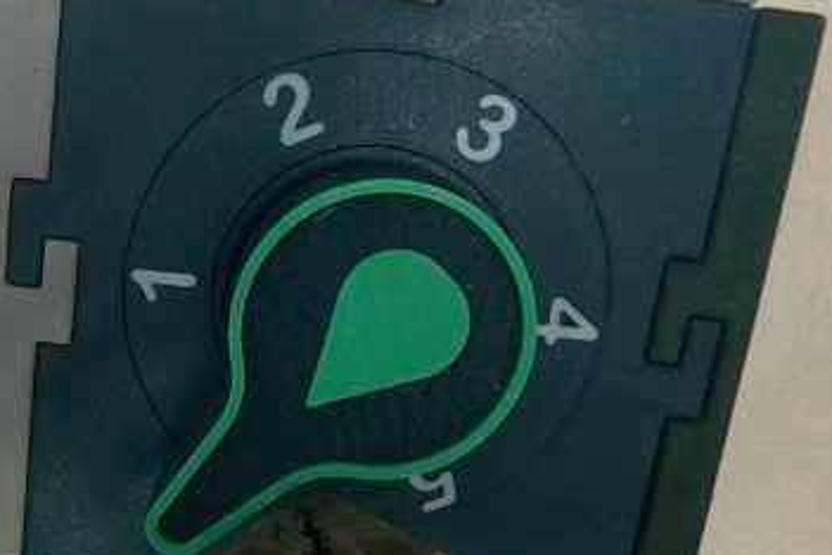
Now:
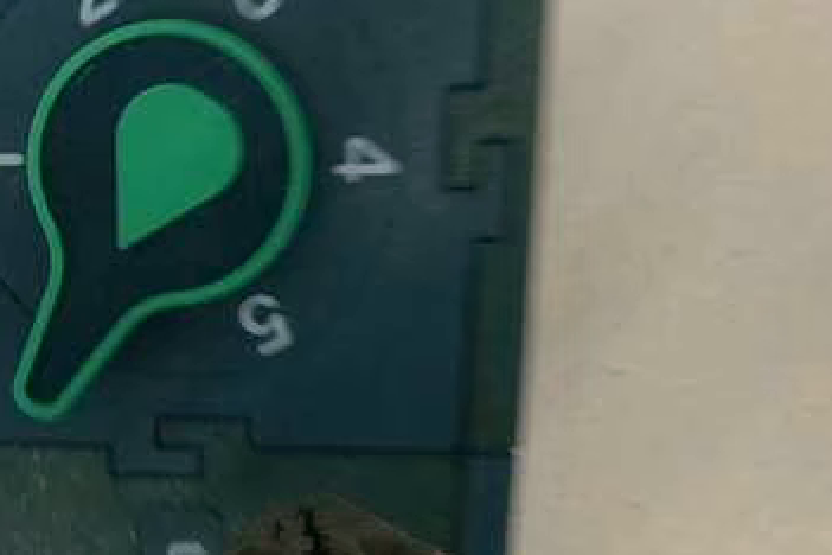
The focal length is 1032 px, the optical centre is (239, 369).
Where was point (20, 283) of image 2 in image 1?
[173, 412]
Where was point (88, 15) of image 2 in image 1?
[290, 136]
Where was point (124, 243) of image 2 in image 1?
[314, 402]
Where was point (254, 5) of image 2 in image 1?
[476, 145]
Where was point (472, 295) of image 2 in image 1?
[655, 472]
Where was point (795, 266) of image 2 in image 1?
out of view
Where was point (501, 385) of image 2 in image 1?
out of view
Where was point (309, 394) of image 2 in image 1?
out of view
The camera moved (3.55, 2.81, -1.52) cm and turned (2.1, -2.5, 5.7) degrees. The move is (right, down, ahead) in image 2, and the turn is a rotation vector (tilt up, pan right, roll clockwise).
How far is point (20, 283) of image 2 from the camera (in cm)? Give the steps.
In image 1: (173, 412)
Lens distortion: small
With the camera's turn undone = (173, 412) rotated by (-2.1, 2.5, -5.7) degrees = (224, 454)
Shift in x = 224 - 20 = 204 px
Pixels from centre = 224 - 239 = -15 px
Depth = (focal length * move right - pixels from centre * move ahead) / shift = (1032 * 3.55 - (-15) * (-1.52)) / 204 = (3663.6 - 22.8) / 204 = 3640.8 / 204 = 17.8 cm
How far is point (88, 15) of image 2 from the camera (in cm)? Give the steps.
In image 1: (290, 136)
Lens distortion: small
With the camera's turn undone = (290, 136) rotated by (-2.1, 2.5, -5.7) degrees = (313, 169)
Shift in x = 313 - 88 = 225 px
Pixels from centre = 313 - 239 = 74 px
Depth = (focal length * move right - pixels from centre * move ahead) / shift = (1032 * 3.55 - 74 * (-1.52)) / 225 = (3663.6 - (-112.48)) / 225 = 3776.08 / 225 = 16.8 cm
